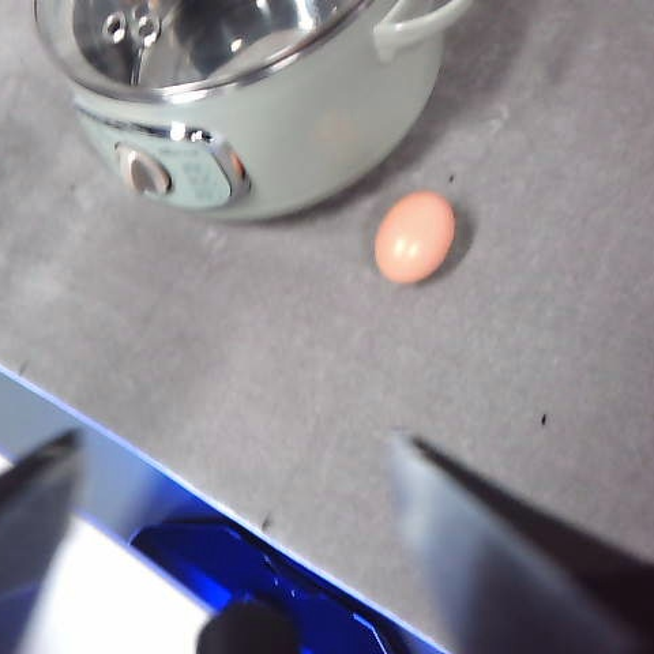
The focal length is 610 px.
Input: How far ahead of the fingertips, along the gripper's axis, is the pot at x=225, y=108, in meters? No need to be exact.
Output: Close to 0.23 m.
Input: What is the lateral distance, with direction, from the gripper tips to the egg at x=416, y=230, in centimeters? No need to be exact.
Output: From here, 10 cm right.
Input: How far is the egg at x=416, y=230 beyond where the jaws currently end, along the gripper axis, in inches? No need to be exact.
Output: 9 in.
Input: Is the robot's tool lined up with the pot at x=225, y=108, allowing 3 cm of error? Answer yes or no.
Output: no
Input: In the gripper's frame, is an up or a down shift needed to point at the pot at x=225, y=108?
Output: Go up.
